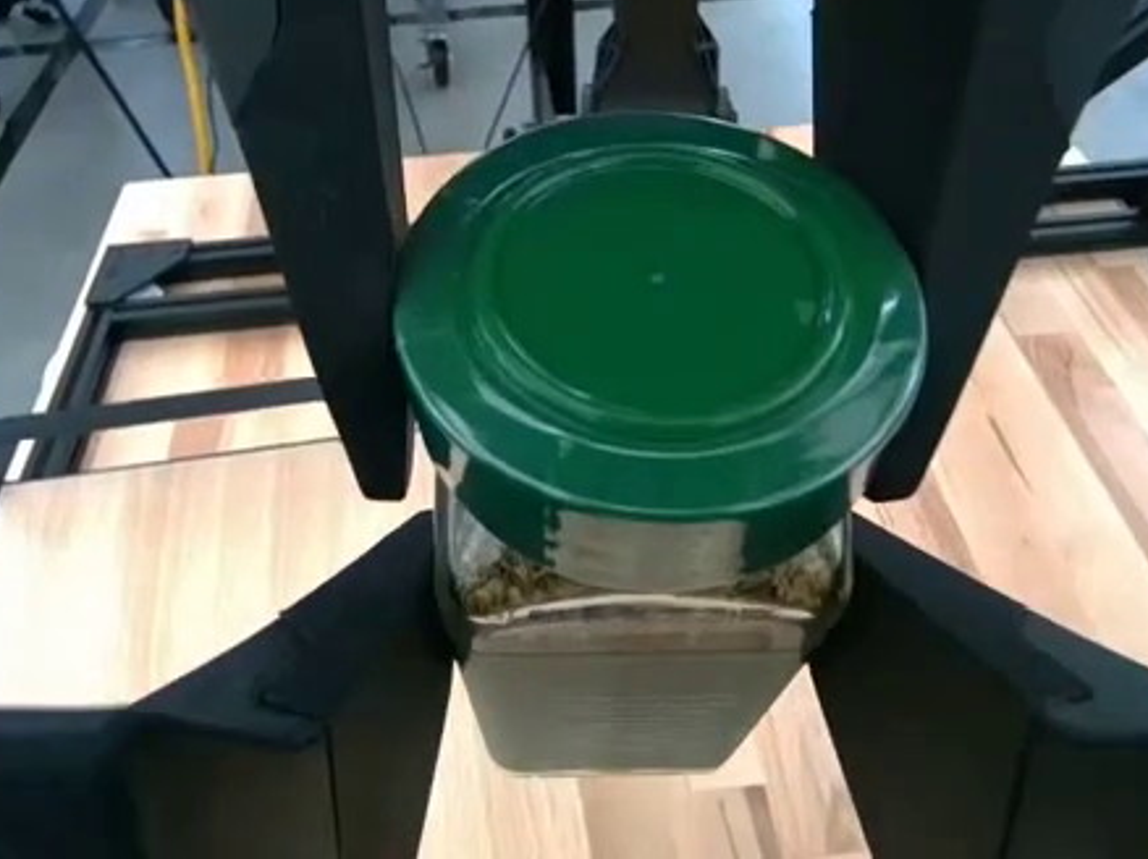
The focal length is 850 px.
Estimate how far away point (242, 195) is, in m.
0.674
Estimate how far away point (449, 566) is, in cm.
8.4
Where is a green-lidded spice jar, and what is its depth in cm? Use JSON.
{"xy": [653, 349], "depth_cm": 6.7}
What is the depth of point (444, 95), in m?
2.163
